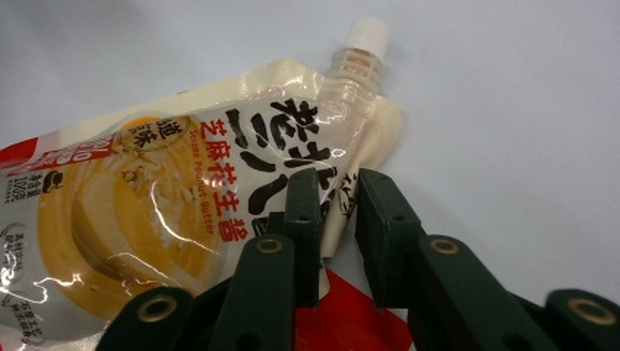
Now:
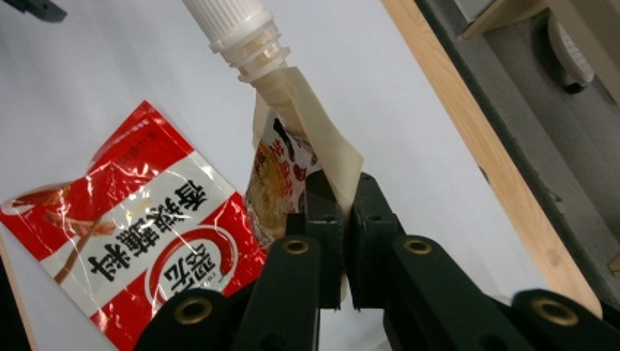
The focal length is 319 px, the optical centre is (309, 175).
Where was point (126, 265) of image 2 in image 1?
out of view
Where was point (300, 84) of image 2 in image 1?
moved
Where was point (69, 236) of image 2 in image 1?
out of view
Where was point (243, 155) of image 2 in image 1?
hidden
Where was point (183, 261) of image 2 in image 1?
out of view
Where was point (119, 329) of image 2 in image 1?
out of view
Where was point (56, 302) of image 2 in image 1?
out of view
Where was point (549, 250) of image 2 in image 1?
out of view
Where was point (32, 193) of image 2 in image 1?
out of view
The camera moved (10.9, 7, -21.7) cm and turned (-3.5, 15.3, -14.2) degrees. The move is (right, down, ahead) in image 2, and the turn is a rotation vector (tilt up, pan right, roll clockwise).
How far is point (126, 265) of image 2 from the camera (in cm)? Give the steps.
Same point in image 1: out of view, so can't triangulate
Depth by eye ~ 26.6 cm
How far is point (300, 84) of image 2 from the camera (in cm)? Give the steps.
Same point in image 1: it moved, so can't triangulate
Depth by eye ~ 9.0 cm
